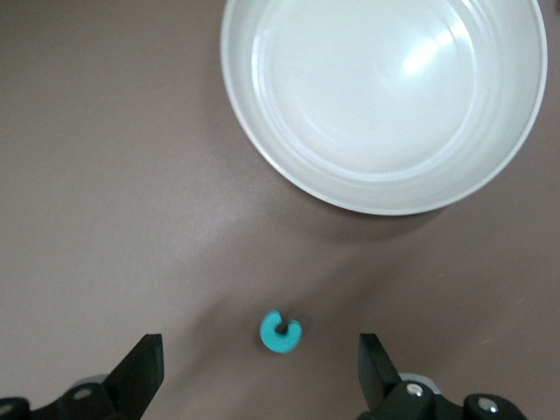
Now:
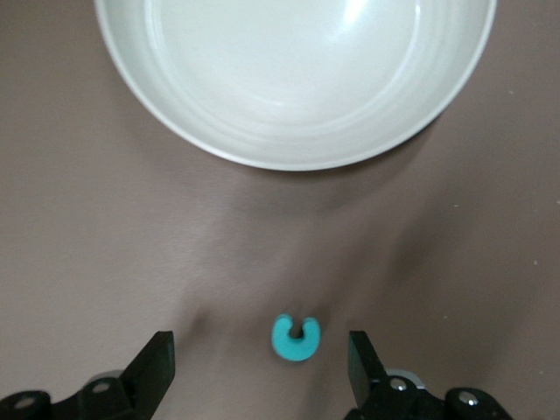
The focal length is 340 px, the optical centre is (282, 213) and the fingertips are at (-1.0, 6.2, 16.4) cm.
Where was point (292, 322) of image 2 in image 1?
[281, 319]
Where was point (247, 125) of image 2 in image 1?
[302, 150]
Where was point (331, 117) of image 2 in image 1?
[370, 169]
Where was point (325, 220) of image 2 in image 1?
[334, 248]
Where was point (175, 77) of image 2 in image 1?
[260, 90]
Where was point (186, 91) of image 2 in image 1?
[265, 104]
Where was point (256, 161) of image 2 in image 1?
[299, 182]
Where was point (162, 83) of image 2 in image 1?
[249, 92]
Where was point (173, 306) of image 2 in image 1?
[190, 275]
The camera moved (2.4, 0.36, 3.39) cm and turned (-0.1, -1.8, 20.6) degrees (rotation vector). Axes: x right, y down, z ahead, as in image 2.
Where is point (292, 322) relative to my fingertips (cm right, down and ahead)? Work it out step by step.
Same point in image 1: (281, 319)
Lens distortion: small
Without the rotation = (281, 319) rotated by (0.1, 1.8, -20.6) degrees = (329, 310)
Disparity in x = 329 - 292 = 37 px
Pixels from centre = 329 - 282 = 47 px
Depth = (focal length * move right - pixels from centre * move ahead) / disparity = (340 * 2.4 - 47 * 3.39) / 37 = (816 - 159.33) / 37 = 656.67 / 37 = 17.7 cm
Right of the camera = (x - centre x) * depth / focal length = (292 - 282) * 17.7 / 340 = 0.5 cm
Down from the camera = (y - centre y) * depth / focal length = (322 - 213) * 17.7 / 340 = 5.7 cm
From the fingertips = (right, down, depth) - fingertips = (0.5, 5.7, 17.7) - (-1.0, 6.2, 16.4) = (1.5, -0.5, 1.3) cm
Between the fingers? maybe
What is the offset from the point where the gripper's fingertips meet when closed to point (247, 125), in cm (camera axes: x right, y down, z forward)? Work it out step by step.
Same point in image 1: (302, 150)
Lens distortion: small
Without the rotation = (302, 150) rotated by (0.1, 1.8, -20.6) degrees = (289, 144)
Disparity in x = 289 - 247 = 42 px
Pixels from centre = 289 - 282 = 7 px
Depth = (focal length * move right - pixels from centre * move ahead) / disparity = (340 * 2.4 - 7 * 3.39) / 42 = (816 - 23.73) / 42 = 792.27 / 42 = 18.9 cm
Right of the camera = (x - centre x) * depth / focal length = (247 - 282) * 18.9 / 340 = -1.9 cm
Down from the camera = (y - centre y) * depth / focal length = (125 - 213) * 18.9 / 340 = -4.9 cm
From the fingertips = (right, down, depth) - fingertips = (-1.9, -4.9, 18.9) - (-1.0, 6.2, 16.4) = (-0.9, -11.1, 2.5) cm
Between the fingers? no
